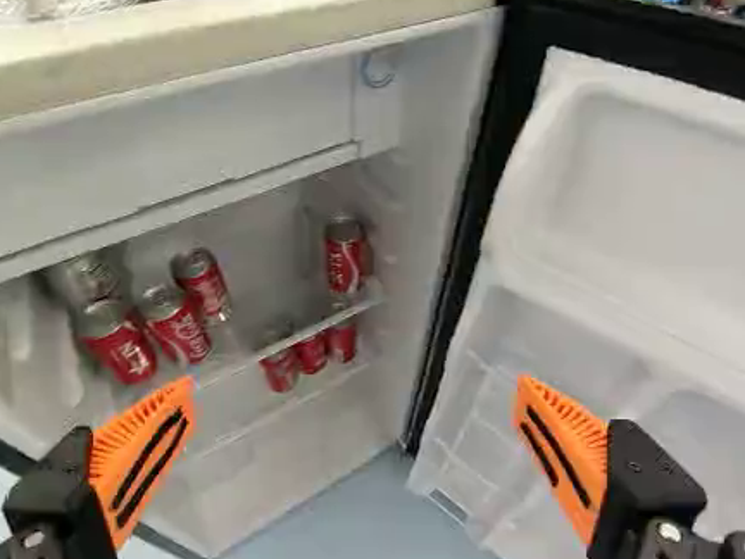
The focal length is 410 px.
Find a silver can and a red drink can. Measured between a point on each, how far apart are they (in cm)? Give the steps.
Silver can: pixel (83, 280), depth ≈ 46.0 cm
Red drink can: pixel (171, 320), depth ≈ 46.3 cm
Difference across the image ≈ 10.8 cm
Depth difference = 46.3 - 46.0 = 0.3 cm
Total distance = sqrt(difference across the image^2 + depth difference^2) = sqrt(10.8^2 + 0.3^2) = 10.8 cm
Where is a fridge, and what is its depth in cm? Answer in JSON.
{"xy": [619, 199], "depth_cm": 28.7}
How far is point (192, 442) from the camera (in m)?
0.589
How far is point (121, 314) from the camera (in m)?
0.462
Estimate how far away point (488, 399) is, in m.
0.444
